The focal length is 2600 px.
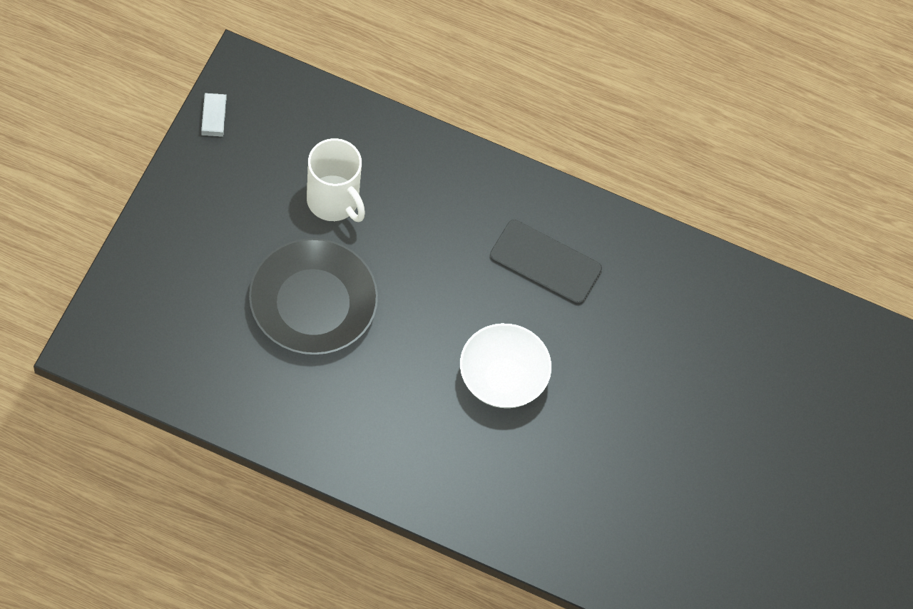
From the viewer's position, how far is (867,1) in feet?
16.339

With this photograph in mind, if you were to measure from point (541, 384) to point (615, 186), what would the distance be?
3.497 feet

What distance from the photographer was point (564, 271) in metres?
3.875

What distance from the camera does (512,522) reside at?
370.8 cm

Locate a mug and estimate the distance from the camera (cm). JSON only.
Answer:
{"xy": [334, 181], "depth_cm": 391.6}

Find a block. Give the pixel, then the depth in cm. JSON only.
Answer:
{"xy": [213, 115], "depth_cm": 393.5}

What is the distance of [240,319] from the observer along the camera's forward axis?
3813 mm

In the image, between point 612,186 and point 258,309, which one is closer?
point 258,309

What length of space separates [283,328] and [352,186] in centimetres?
23.1

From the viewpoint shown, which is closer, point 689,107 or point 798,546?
point 798,546

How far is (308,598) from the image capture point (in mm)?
4390

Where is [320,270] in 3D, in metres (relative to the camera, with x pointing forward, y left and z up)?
(3.851, 0.201, 0.050)

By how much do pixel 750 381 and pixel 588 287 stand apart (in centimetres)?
27.7

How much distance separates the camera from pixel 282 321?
3.811m

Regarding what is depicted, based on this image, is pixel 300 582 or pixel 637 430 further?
pixel 300 582

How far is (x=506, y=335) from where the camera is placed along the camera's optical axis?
380.5 cm

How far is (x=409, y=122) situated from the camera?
3974 mm

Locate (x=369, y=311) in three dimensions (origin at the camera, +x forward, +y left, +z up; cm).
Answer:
(381.0, 12.8, -1.1)

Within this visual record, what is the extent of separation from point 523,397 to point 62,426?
1058mm
